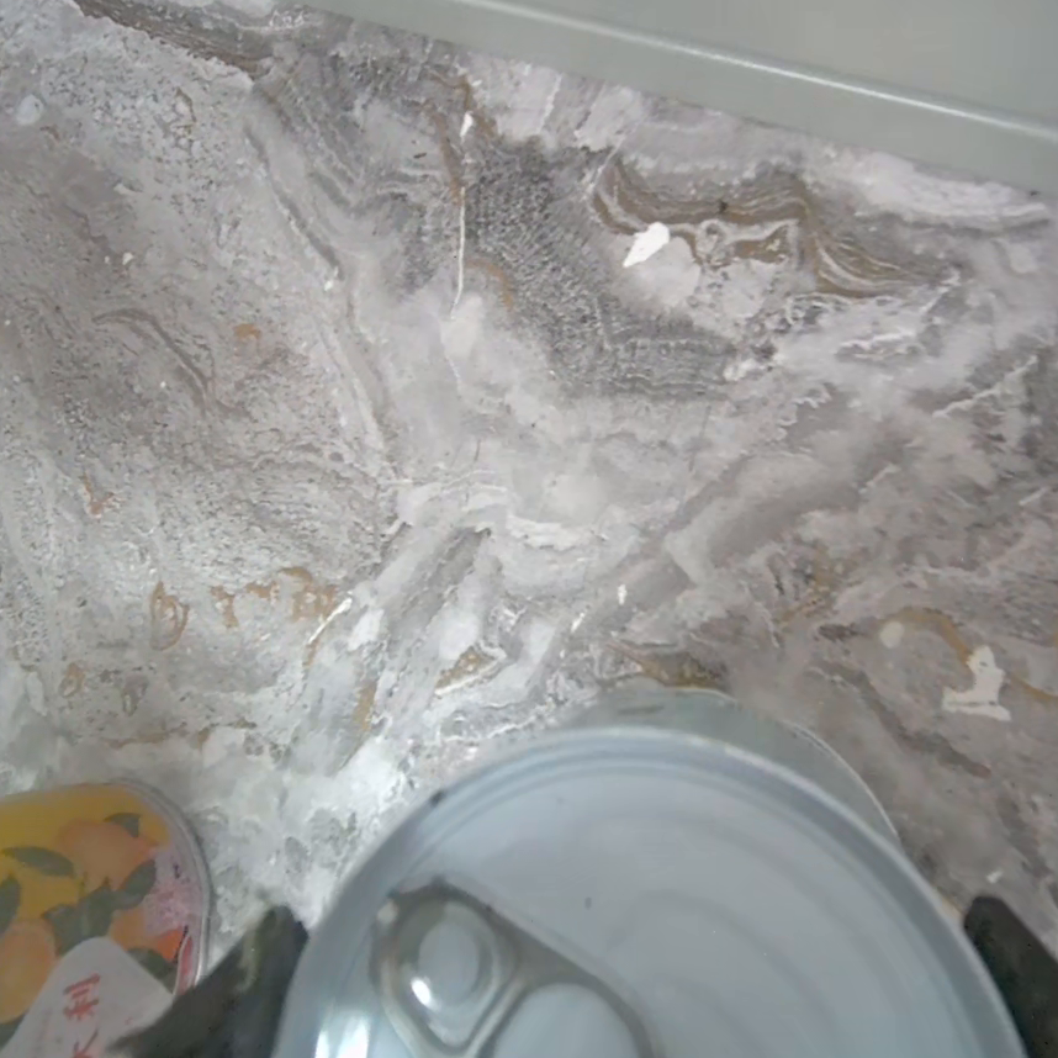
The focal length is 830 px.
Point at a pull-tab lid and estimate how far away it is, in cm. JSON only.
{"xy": [646, 1003], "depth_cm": 8.0}
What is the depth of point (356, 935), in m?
0.086
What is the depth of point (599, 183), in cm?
20.7
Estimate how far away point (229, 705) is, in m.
0.211
